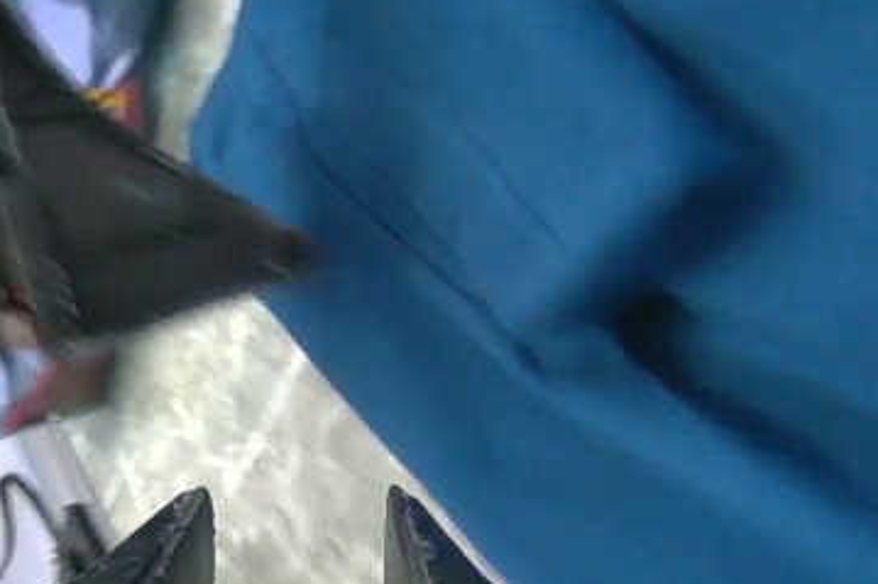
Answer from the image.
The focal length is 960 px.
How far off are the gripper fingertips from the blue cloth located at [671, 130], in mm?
Around 114 mm.
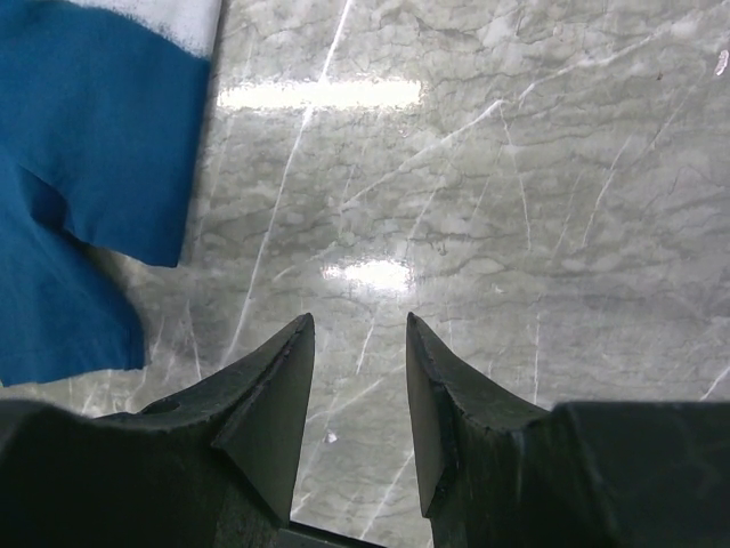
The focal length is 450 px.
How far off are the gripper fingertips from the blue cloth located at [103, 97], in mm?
Around 218 mm.
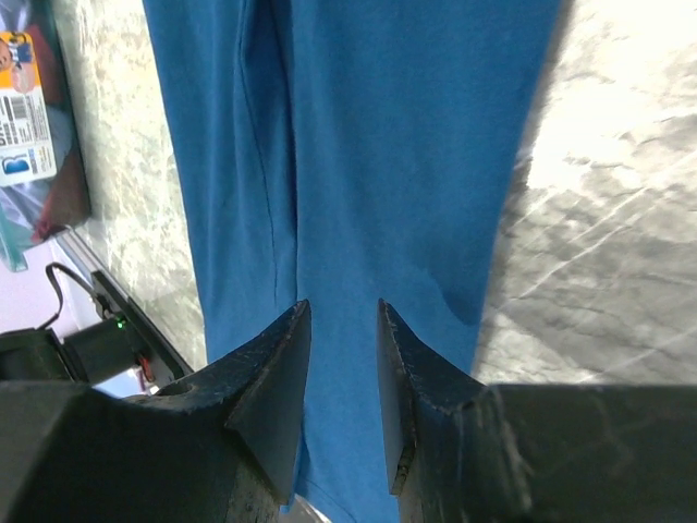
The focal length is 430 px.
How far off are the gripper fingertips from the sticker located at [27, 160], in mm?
Around 382 mm.
